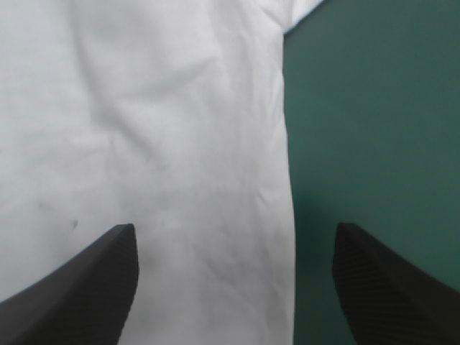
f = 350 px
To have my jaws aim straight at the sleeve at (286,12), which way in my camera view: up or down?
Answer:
Up.
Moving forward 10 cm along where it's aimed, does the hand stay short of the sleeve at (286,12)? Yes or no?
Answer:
No.
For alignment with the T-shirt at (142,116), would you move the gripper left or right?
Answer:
Left.
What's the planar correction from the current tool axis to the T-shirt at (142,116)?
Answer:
Left by 3.8 cm and up by 3.5 cm.
